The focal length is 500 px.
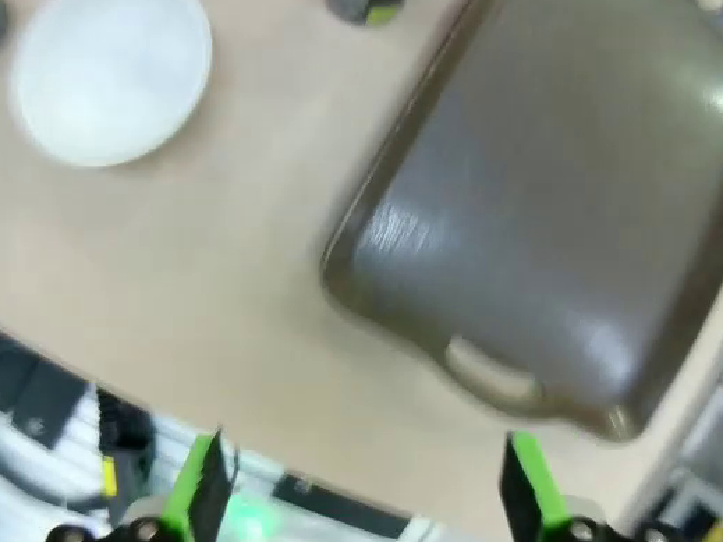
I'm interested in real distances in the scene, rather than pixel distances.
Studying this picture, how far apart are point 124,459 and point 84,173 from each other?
276mm

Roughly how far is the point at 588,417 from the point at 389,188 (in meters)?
0.225

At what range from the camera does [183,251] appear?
11.59 inches

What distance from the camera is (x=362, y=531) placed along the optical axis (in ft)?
1.633

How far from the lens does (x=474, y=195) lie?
0.312 m

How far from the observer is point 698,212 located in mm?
340

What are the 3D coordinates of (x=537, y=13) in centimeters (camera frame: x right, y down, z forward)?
(11.9, -17.6, 29.8)

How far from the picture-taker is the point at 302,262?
308 mm

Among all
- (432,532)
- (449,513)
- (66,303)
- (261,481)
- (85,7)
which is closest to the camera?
(85,7)

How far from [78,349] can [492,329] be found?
276 mm

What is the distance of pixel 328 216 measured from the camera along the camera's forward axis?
30.5 centimetres

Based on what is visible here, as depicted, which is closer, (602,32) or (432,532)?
(602,32)

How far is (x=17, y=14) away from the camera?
249mm

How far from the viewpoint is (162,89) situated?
0.901 ft

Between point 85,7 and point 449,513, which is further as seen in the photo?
point 449,513

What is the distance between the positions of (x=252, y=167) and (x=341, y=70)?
0.264 feet

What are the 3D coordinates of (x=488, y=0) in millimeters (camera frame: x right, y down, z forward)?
(82, -176, 289)

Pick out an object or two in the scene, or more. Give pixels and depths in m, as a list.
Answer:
- grey-blue bowl (112, 64): 0.266 m
- tray (574, 197): 0.322 m
